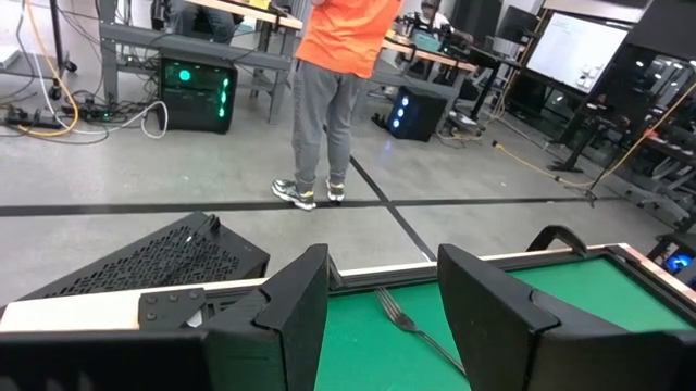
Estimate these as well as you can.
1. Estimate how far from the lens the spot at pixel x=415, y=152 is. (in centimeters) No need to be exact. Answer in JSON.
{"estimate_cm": 332}
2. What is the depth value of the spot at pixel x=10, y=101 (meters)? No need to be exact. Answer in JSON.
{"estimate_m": 2.16}
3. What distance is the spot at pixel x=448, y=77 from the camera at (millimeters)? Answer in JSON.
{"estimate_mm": 3603}
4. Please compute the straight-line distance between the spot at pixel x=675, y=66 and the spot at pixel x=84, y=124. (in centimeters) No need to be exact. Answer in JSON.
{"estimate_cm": 503}
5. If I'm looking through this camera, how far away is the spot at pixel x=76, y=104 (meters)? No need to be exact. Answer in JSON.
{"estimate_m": 2.28}
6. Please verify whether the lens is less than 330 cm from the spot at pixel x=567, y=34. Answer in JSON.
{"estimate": false}
